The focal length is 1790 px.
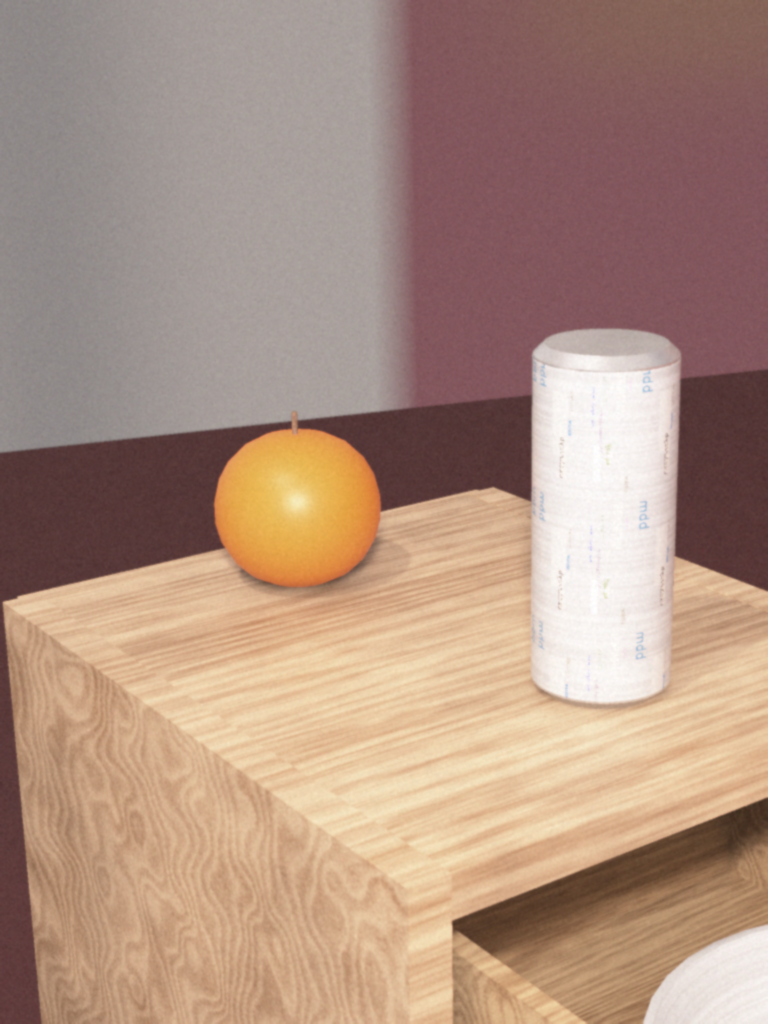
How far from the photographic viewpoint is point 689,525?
4.468 metres

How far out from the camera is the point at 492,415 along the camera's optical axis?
5.508 m

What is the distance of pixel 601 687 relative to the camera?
0.657 meters

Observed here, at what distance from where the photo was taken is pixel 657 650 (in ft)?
2.168

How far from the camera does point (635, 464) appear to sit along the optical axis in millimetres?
632

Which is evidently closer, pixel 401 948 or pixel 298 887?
pixel 401 948

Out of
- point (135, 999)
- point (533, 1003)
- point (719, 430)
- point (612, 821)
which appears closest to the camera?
point (533, 1003)

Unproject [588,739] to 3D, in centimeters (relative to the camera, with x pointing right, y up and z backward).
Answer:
(7.3, -8.1, -64.0)

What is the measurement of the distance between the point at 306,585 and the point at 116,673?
112 mm

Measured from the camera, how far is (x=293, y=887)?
605 millimetres

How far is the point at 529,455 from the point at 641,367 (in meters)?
4.476

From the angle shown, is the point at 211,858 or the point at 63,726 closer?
the point at 211,858

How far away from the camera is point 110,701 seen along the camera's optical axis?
70.4cm

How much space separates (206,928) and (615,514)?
0.218 meters

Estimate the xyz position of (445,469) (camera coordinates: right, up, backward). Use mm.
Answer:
(171, 118, -4971)

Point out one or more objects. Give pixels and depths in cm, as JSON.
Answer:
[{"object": "can", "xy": [603, 515], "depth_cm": 63.7}]

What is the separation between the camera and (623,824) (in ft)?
1.940
